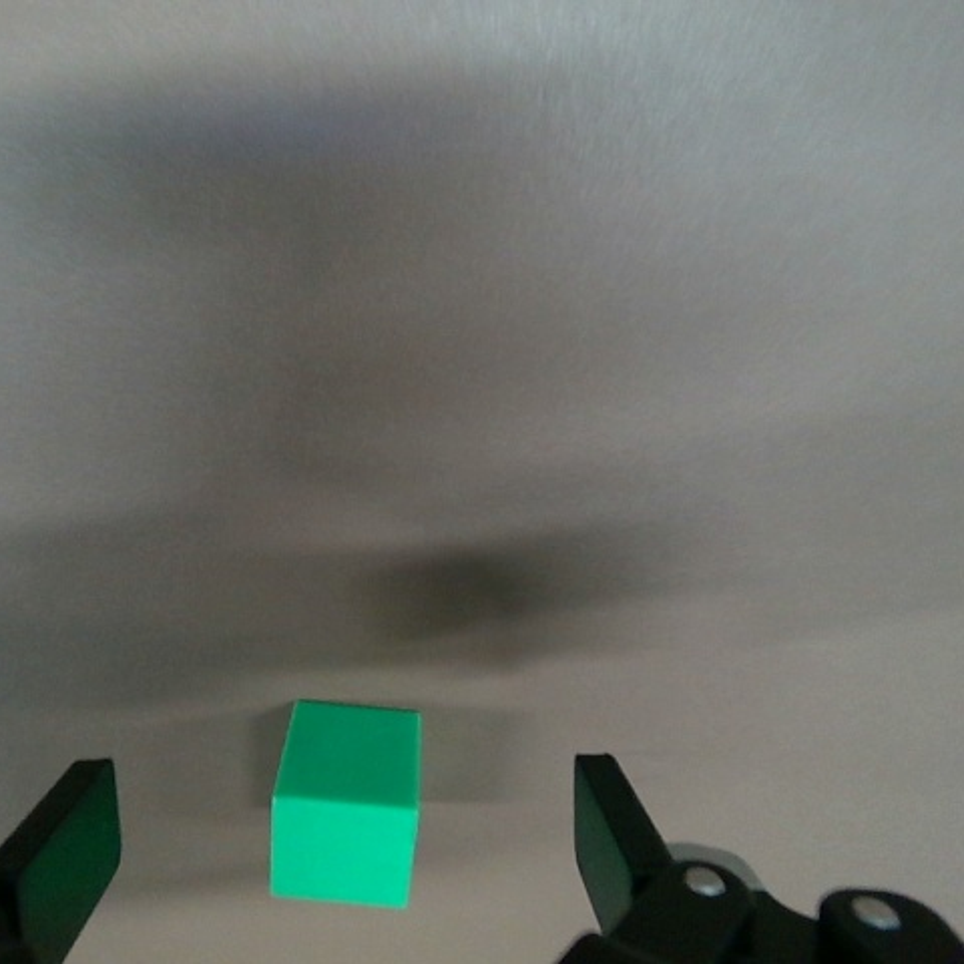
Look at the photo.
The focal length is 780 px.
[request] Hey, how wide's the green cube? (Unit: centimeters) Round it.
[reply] around 4 cm
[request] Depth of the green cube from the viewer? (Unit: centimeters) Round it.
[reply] around 20 cm
